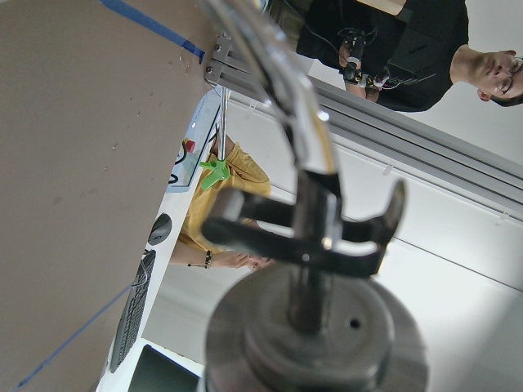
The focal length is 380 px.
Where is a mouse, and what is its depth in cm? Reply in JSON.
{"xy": [160, 230], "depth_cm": 102.5}
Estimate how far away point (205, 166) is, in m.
1.129
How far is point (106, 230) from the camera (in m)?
0.463
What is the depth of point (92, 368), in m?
0.650
